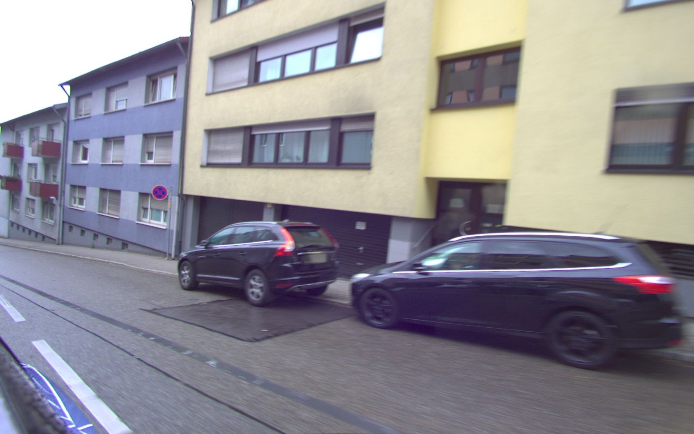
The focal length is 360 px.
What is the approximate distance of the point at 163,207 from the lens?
1647 centimetres

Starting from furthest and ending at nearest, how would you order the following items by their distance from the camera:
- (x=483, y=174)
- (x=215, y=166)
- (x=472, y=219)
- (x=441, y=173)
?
(x=215, y=166) → (x=472, y=219) → (x=441, y=173) → (x=483, y=174)

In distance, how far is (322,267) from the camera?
23.5ft

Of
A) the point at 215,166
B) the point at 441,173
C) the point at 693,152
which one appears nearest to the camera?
the point at 693,152

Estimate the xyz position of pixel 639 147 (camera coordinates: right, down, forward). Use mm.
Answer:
(5203, -1168, 6291)

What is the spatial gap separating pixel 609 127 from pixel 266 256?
651 cm

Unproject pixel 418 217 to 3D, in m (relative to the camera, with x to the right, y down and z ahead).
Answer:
(1.92, 0.04, 8.96)

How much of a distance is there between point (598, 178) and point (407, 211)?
3.78 m

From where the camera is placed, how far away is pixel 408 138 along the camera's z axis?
8664 mm

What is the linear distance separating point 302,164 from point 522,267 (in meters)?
7.77

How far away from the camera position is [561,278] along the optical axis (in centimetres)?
416

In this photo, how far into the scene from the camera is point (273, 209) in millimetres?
11926

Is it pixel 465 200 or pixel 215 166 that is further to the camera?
pixel 215 166

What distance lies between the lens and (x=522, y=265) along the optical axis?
14.6 ft

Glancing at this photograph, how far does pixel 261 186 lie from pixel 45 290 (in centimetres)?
614

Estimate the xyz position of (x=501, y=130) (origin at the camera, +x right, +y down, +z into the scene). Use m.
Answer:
(3.42, -1.78, 7.73)

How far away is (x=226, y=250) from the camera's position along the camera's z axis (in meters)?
7.72

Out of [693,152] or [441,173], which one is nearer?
[693,152]

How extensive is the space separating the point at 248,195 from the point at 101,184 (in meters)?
13.3

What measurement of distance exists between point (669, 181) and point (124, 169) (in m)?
21.1

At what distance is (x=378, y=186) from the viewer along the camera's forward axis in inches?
361

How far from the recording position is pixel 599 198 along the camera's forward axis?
20.9 ft

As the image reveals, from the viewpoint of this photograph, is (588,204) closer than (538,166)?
Yes
